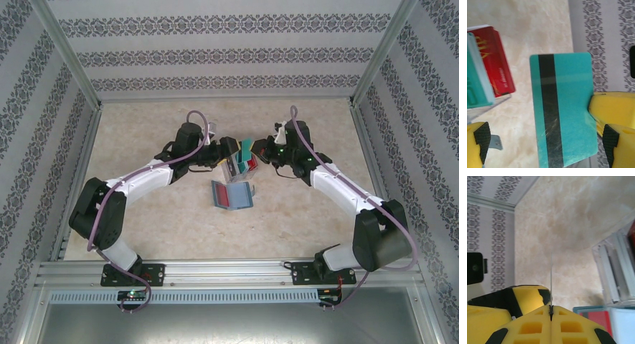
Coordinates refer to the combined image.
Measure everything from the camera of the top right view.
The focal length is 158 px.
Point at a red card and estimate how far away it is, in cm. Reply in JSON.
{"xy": [496, 62], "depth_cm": 20.0}
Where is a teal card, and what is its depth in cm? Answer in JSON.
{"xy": [572, 108], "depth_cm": 12.1}
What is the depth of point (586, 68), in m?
0.126
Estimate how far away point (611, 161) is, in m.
0.084
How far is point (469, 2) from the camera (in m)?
0.248
